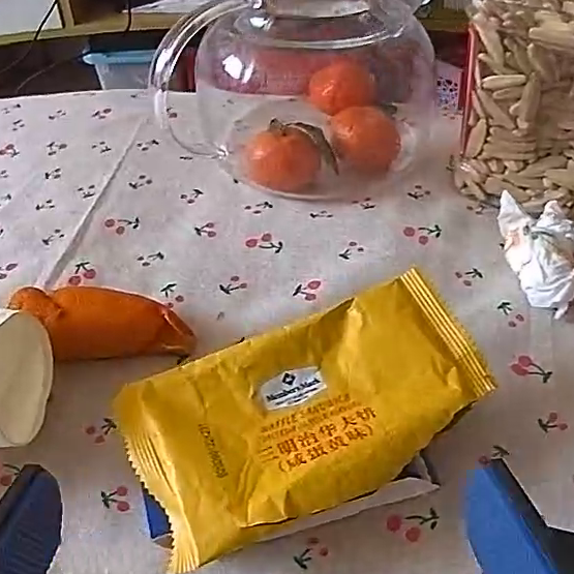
the yellow packet major axis length - 12.9 cm
the yellow packet z-depth - 22.0 cm
